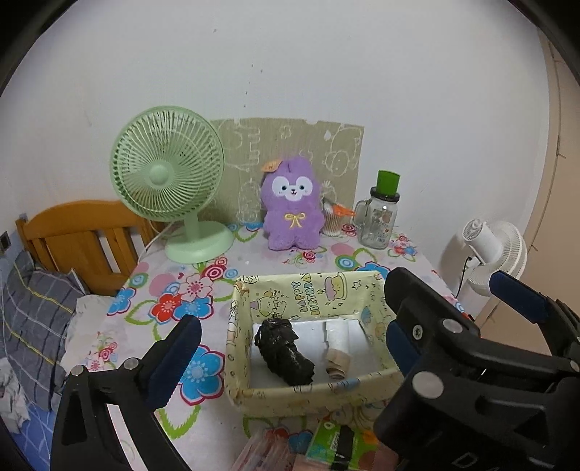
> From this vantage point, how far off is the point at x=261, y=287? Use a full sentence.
In this image, the depth of the point at x=261, y=287 is roughly 280 millimeters.
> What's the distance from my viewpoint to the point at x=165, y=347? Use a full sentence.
The range from the camera to the point at x=165, y=347 is 78 millimeters.
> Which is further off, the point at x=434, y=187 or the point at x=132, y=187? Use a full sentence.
Of the point at x=434, y=187 and the point at x=132, y=187, the one farther from the camera is the point at x=434, y=187.
